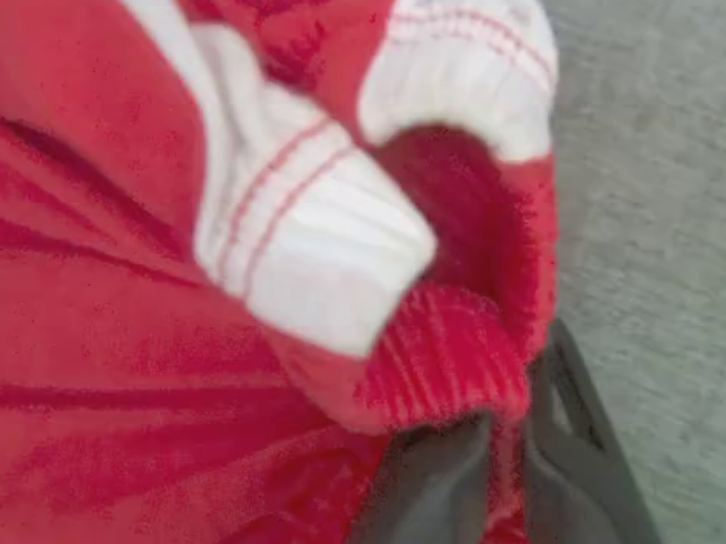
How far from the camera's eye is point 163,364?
115 mm

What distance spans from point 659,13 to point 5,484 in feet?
0.381

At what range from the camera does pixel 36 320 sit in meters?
0.119

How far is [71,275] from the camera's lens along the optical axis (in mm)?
117

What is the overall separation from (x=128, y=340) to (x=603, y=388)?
68 millimetres

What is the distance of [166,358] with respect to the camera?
0.376 feet

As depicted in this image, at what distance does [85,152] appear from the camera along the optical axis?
0.108 metres

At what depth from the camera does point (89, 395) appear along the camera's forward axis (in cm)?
11.9

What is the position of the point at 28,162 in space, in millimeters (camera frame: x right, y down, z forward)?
(-46, -15, 114)

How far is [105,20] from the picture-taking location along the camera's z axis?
10.4 cm

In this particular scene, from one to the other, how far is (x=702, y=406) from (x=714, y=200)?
2.7 cm

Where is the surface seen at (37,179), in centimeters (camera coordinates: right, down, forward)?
(-4.5, -1.3, 11.4)

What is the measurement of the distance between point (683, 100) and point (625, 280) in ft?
0.081

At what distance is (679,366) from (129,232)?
76mm

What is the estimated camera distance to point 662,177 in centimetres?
9.5

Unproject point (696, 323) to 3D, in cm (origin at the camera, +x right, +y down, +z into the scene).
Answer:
(4.3, 0.7, 9.5)

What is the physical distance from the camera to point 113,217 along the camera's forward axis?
11.2cm

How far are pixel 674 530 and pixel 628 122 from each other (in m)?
0.055
